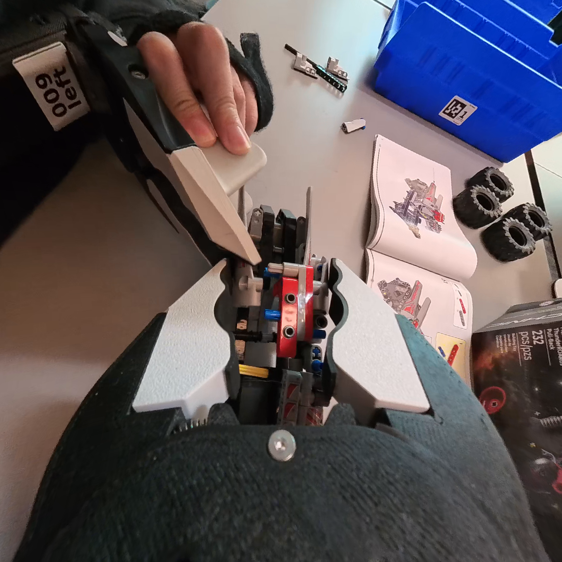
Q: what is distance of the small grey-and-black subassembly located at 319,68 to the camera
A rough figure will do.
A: It's 343 mm away.
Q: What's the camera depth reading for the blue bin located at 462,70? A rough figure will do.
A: It's 317 mm away.
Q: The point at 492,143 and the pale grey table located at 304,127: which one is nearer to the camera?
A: That would be the pale grey table located at 304,127.
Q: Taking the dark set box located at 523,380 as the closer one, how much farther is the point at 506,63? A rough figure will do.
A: Estimated 99 mm.
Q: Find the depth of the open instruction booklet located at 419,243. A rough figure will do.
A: Roughly 255 mm.
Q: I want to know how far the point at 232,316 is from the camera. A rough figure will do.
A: I'd say 137 mm.
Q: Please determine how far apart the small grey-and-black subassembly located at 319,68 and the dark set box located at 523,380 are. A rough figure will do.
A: Close to 444 mm.
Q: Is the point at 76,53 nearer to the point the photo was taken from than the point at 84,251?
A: yes
